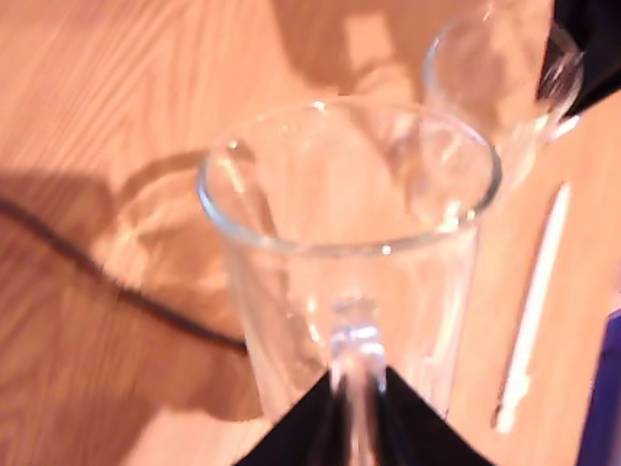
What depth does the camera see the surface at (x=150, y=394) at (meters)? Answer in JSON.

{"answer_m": 0.326}

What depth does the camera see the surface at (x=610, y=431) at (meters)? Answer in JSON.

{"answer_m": 0.368}

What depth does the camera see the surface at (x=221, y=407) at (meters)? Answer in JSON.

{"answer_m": 0.328}

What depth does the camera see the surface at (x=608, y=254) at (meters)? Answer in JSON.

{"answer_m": 0.380}

